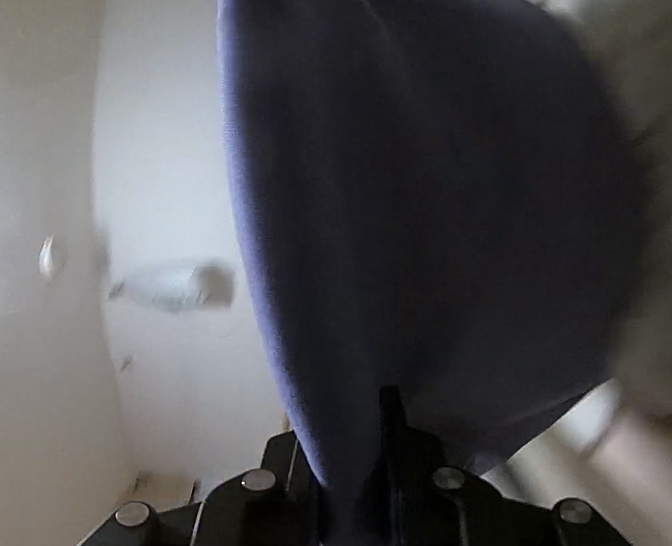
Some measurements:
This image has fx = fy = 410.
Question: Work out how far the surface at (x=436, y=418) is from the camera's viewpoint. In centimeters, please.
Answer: 12.0

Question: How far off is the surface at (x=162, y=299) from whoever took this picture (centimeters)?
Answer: 123.8

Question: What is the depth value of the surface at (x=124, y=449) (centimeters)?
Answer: 129.1

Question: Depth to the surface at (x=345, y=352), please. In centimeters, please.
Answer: 8.3

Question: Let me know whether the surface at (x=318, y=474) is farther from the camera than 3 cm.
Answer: Yep

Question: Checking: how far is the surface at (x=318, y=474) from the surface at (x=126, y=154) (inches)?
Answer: 57.8

